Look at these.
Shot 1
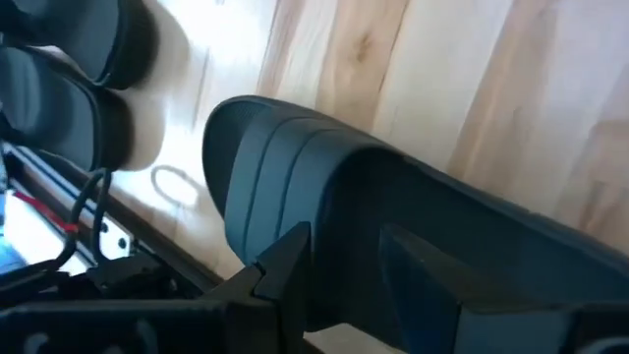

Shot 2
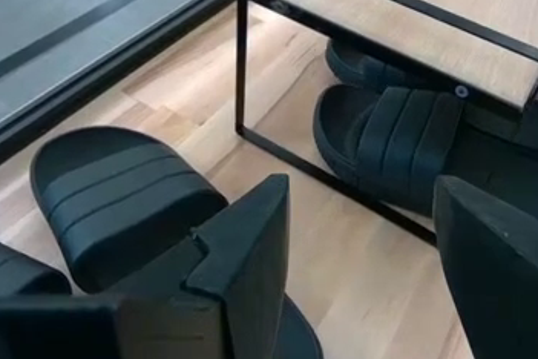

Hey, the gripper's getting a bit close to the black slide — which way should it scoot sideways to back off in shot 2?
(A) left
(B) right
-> (A) left
